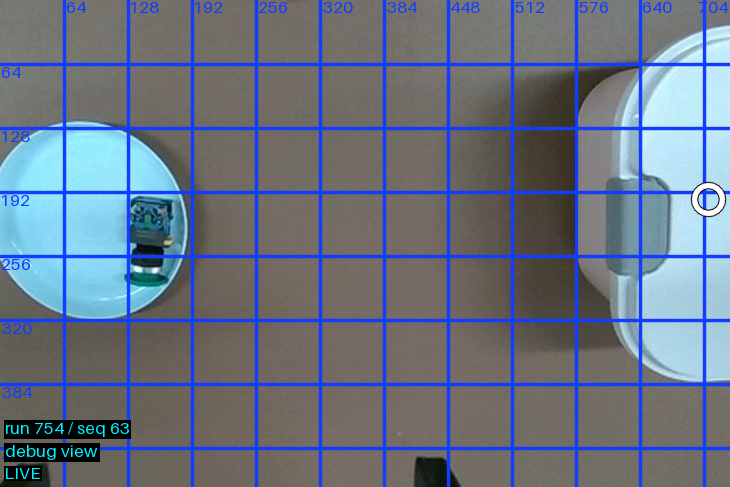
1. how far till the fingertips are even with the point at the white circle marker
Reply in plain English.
23.5 cm ahead.
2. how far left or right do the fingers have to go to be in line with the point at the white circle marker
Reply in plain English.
It comes to 28.8 cm to the right.
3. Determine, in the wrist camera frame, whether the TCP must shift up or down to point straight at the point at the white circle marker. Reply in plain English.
Head up to aim at the point at the white circle marker.
